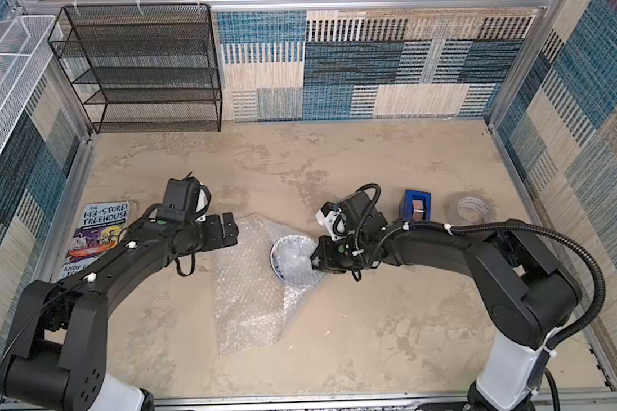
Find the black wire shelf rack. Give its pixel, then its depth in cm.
(133, 67), 112.1 cm
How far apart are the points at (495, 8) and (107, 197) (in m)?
1.058
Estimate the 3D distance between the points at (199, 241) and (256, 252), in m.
0.220
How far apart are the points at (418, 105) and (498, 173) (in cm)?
28.5
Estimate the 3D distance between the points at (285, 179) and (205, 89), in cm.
33.0
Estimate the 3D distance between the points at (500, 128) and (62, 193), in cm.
124.8
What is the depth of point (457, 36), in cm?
106.5
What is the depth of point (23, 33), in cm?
93.4
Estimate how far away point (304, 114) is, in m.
1.257
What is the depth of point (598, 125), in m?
0.870
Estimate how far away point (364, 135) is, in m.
1.210
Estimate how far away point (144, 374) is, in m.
0.820
